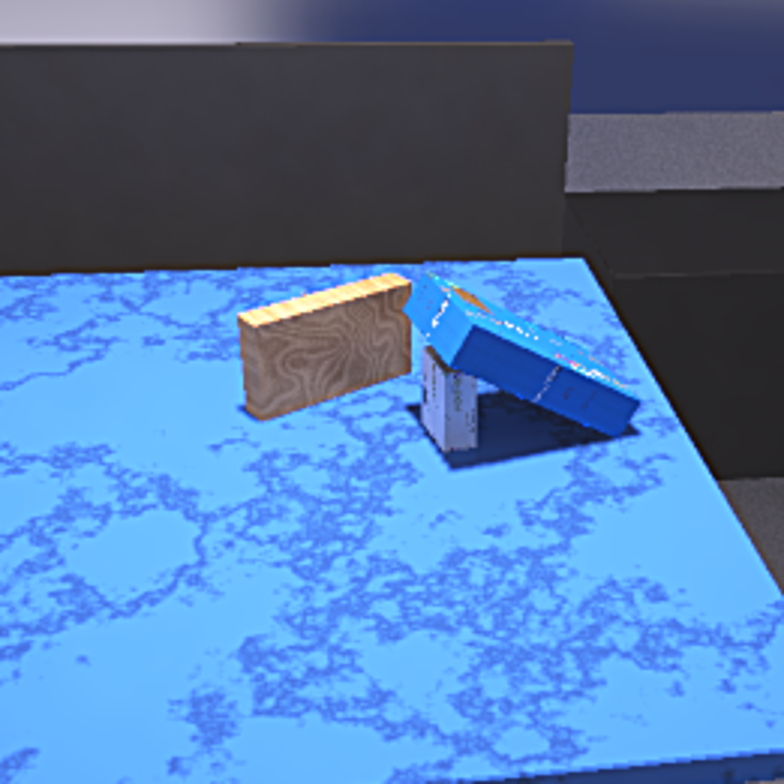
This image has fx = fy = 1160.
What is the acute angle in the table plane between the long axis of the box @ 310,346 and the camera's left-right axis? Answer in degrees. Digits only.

35

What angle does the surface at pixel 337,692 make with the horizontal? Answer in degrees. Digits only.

0

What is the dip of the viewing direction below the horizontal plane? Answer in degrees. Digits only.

28

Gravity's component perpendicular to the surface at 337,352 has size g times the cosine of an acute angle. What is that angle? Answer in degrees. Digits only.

90

